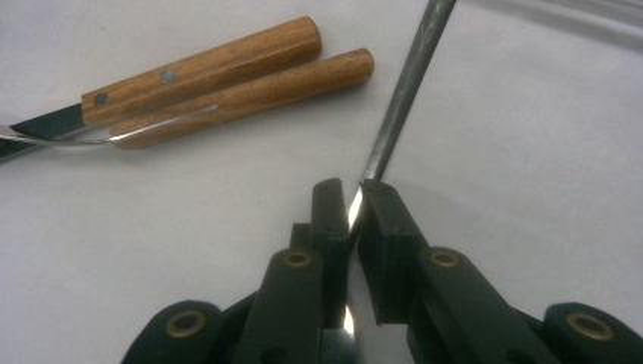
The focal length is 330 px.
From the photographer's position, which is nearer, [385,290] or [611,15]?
[385,290]

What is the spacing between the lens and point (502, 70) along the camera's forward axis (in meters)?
0.127

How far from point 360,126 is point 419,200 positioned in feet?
0.116

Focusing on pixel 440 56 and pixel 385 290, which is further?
pixel 440 56

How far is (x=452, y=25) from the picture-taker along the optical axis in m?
0.135

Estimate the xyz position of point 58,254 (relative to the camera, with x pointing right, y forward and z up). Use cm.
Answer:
(-9.7, 12.1, -2.7)

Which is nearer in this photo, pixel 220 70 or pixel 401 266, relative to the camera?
pixel 401 266

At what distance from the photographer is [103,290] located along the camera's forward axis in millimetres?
116

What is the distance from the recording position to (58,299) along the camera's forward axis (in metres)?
0.116

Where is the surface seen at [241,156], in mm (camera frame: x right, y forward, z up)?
(-30, 126, 10)

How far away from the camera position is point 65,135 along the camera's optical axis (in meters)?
0.131

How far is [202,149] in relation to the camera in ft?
0.422

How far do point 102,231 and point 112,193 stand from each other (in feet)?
0.048

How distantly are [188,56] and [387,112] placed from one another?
0.081 meters

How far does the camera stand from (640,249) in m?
0.104

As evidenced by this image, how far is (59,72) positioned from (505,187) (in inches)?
7.51

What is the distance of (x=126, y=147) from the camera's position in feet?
0.400

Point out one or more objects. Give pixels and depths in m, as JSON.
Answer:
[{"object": "slim metal spoon", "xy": [410, 84], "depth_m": 0.129}]
